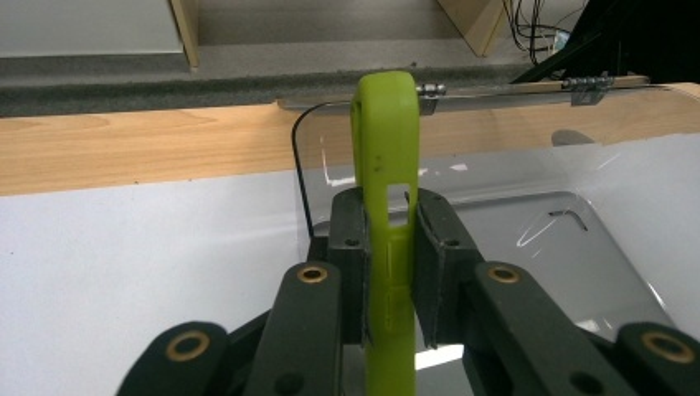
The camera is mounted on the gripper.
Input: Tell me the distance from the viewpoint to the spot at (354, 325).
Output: The z-distance from the camera to the spot at (354, 325) is 8.0 cm.
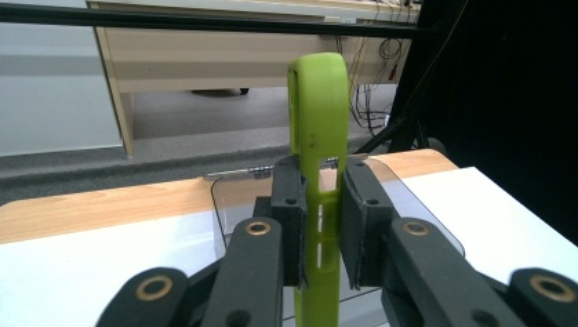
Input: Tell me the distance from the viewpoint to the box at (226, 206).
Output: The z-distance from the camera to the box at (226, 206) is 32.6 cm.
